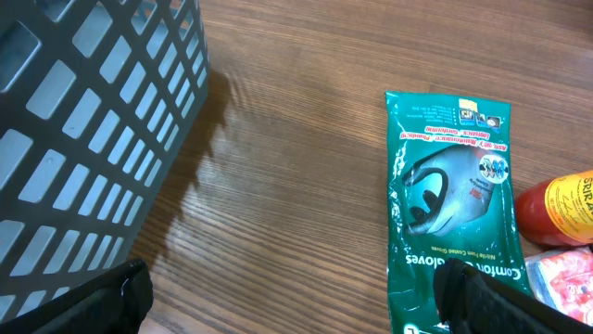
How far ahead, along the approach direction, is the teal packet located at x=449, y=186 from the gripper fingers? (Unit: centimetres) Leave out the unit.
=> 19.3
Relative to my gripper, is the teal packet on the left or the right?
=> right
Please estimate the fingertips' distance from the red bottle. (Unit: centimetres) Leave out the unit.
=> 28.1
